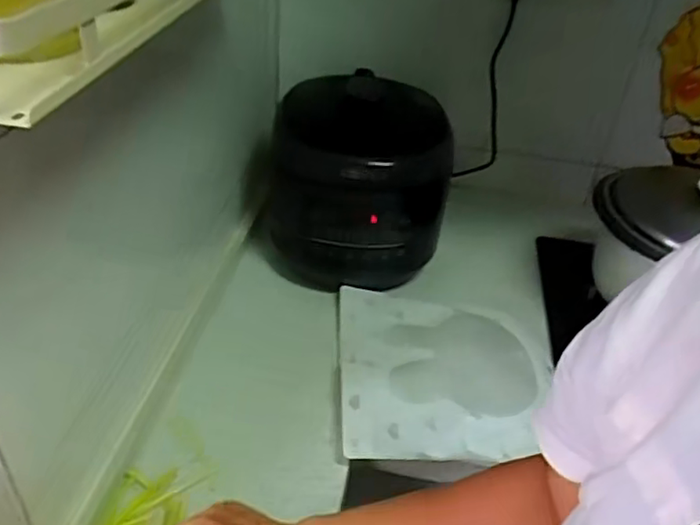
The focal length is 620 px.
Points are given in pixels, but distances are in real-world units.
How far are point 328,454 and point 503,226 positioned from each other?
58.2cm

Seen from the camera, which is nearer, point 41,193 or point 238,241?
point 41,193

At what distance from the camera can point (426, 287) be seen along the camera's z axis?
3.399 ft

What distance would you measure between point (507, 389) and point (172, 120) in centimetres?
63.3

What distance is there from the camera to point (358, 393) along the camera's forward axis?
739 mm

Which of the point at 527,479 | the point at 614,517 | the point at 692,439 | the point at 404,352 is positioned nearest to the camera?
the point at 692,439

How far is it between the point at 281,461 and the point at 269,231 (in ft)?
1.18

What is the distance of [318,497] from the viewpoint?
67.4 cm

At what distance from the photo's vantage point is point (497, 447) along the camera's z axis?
700 mm

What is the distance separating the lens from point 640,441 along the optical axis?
0.810ft

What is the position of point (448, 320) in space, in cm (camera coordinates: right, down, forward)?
(13.9, 8.2, 87.2)

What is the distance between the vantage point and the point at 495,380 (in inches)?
30.06

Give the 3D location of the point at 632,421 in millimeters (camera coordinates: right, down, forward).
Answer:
(114, 65, 253)

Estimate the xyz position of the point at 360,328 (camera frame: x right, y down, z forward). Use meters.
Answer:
(0.014, 0.091, 0.846)

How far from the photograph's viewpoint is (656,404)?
244 mm

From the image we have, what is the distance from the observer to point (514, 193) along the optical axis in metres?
1.13

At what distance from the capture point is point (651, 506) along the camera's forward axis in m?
0.23

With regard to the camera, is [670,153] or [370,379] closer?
[370,379]

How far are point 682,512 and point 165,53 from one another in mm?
737

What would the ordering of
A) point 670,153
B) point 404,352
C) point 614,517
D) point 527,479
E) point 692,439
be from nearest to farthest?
point 692,439
point 614,517
point 527,479
point 404,352
point 670,153

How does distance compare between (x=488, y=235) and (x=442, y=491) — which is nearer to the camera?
(x=442, y=491)

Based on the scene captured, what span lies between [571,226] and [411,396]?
1.748ft

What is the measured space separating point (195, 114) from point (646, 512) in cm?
87.2
